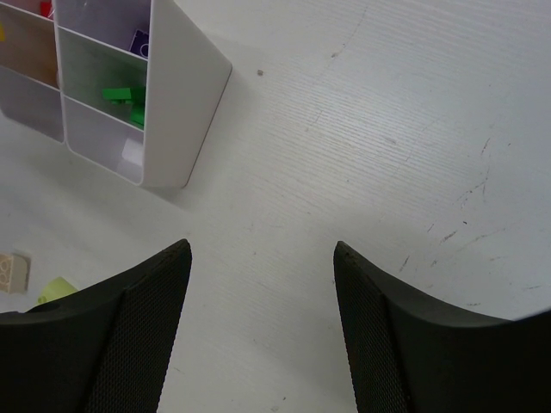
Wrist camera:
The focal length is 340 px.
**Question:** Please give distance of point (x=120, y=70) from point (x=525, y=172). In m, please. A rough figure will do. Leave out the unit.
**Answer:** 0.38

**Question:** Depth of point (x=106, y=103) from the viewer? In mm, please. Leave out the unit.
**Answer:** 327

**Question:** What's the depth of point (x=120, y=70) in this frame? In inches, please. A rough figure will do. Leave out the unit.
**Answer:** 13

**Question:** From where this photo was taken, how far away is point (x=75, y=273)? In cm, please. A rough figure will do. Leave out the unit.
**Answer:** 41

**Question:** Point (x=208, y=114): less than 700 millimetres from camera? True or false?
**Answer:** True

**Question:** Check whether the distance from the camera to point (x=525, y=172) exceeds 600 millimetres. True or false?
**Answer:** False

